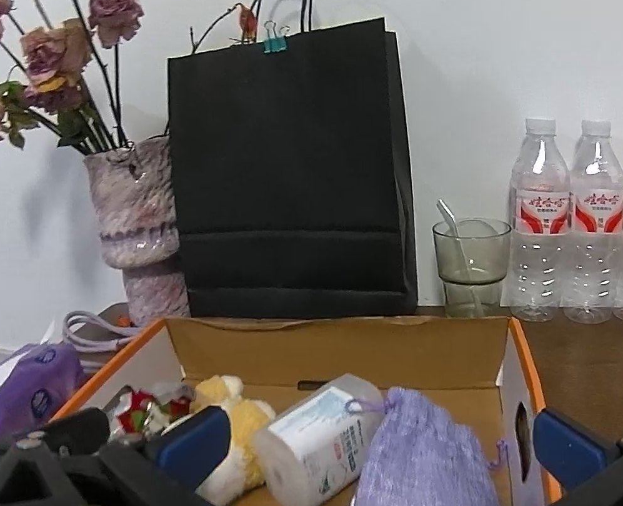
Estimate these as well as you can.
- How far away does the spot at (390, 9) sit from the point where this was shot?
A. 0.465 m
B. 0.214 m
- A. 0.465 m
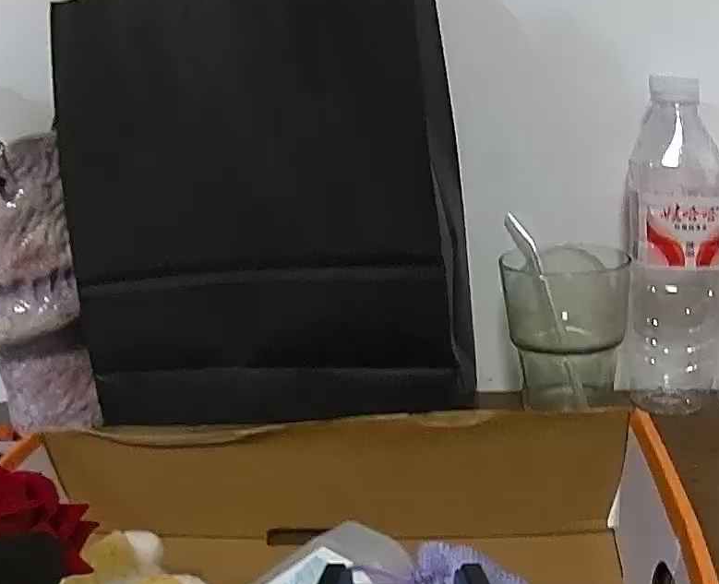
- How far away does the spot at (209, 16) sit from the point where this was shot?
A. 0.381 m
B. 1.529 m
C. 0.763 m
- A. 0.381 m
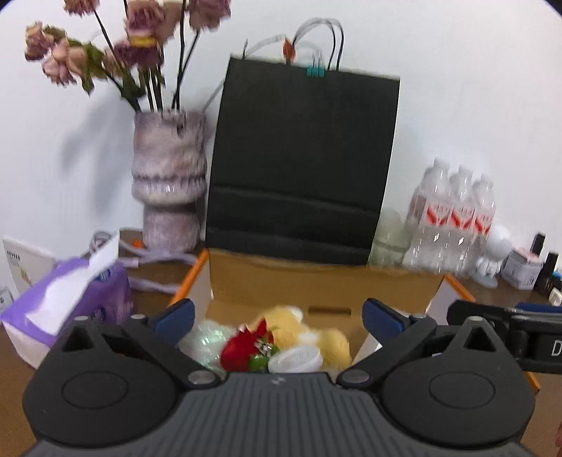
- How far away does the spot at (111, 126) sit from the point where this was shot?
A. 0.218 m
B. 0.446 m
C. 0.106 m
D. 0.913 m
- B. 0.446 m
